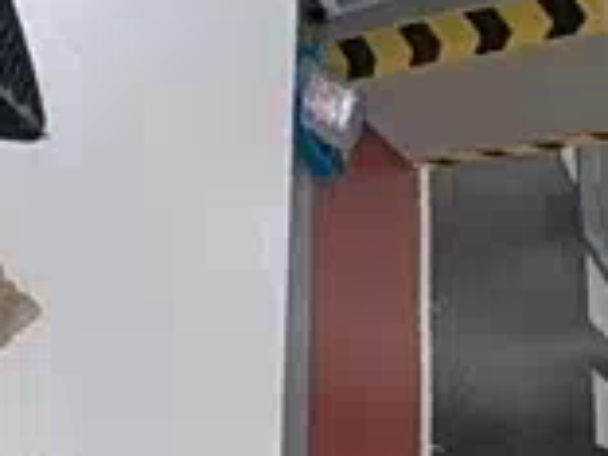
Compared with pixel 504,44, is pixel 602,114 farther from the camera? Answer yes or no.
Yes

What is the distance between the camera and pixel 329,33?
Around 2.41 m

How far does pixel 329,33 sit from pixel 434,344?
Around 1.32 m

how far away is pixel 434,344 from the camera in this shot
Around 3.18 m

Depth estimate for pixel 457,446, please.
Around 3.30 m

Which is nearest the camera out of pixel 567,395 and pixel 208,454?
Pixel 208,454

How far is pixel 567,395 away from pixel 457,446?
Around 2.25 m

